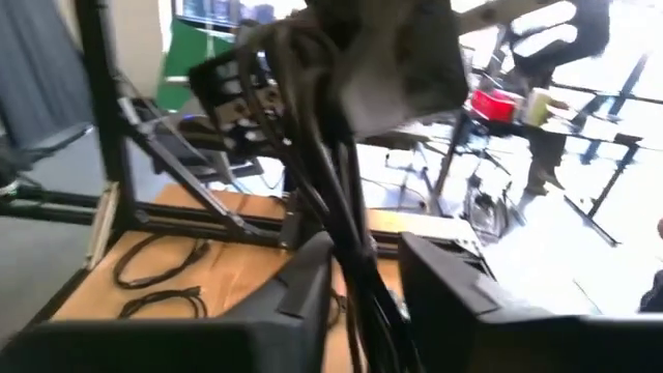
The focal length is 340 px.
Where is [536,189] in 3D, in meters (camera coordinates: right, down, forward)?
(1.968, 0.023, 3.318)

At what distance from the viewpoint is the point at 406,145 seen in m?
1.014

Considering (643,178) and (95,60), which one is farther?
(643,178)

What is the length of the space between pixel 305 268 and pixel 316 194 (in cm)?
2.9

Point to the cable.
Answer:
(332, 197)

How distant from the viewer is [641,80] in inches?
136.18

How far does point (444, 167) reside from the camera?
281.8cm

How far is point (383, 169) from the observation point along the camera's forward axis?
123.94 inches

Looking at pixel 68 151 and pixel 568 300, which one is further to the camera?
pixel 68 151

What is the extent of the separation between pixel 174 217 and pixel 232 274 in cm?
20.3

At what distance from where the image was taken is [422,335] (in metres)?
0.086

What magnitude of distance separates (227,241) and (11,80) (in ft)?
8.719

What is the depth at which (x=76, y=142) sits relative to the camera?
9.329 ft

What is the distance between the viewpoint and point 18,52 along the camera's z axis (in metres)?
2.239

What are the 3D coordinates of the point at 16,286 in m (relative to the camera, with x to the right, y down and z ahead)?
(-1.481, 0.458, 1.529)

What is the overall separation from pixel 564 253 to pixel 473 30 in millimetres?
2876

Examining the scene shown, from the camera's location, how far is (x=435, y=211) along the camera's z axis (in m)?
2.584
